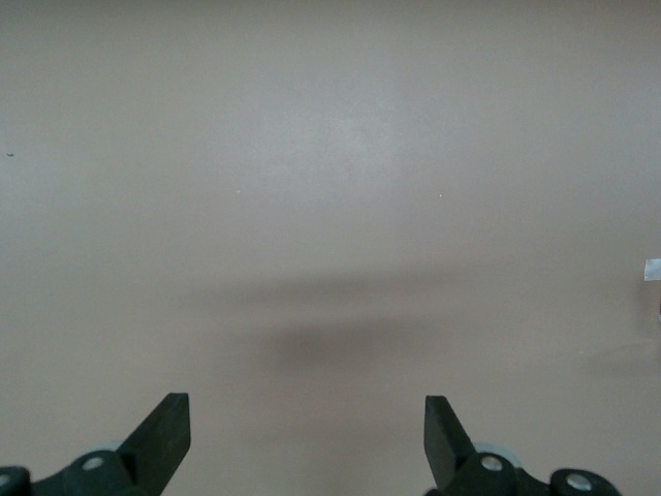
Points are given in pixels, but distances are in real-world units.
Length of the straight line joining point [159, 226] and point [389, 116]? That's roughly 34.7 centimeters.
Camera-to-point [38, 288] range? 56.1 centimeters or so.
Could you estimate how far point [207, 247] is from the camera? Around 55.3 centimeters.
